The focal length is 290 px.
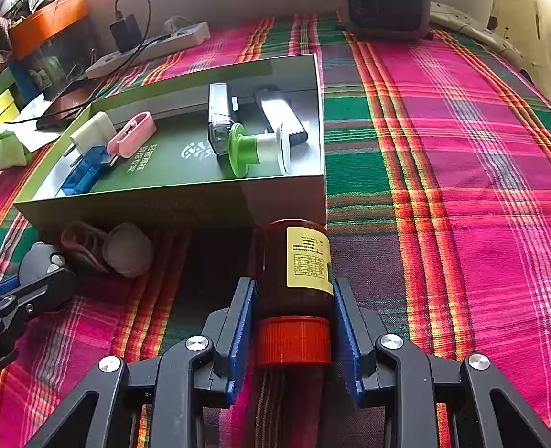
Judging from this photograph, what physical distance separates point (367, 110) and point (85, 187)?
0.234m

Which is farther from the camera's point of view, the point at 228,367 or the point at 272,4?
the point at 272,4

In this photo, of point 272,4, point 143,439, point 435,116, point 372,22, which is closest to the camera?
point 143,439

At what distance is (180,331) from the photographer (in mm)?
129

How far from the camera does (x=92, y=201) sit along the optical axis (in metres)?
0.151

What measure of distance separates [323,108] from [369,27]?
194 millimetres

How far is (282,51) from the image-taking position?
31.8 centimetres

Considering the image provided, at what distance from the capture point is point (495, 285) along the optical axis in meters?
0.110

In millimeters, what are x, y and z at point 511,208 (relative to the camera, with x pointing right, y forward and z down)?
(139, 133, -8)

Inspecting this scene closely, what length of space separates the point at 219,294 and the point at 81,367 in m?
0.093

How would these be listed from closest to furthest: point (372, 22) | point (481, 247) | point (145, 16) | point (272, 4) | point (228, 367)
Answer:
1. point (228, 367)
2. point (481, 247)
3. point (372, 22)
4. point (272, 4)
5. point (145, 16)

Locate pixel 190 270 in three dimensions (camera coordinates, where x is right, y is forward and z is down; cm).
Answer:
(-4.5, 14.9, 2.5)

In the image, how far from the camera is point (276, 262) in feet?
0.354

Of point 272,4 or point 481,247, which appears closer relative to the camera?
point 481,247

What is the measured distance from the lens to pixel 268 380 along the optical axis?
4.30 inches

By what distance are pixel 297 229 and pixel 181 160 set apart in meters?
0.130

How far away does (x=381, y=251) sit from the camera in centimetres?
13.6

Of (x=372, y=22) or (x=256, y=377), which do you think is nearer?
(x=256, y=377)

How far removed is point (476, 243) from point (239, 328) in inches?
4.83

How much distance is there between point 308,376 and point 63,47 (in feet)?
2.540

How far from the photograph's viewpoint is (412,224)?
0.141 meters

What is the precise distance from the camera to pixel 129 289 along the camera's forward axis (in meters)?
0.148

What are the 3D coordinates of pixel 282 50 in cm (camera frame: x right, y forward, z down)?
(0.7, 32.2, -21.6)
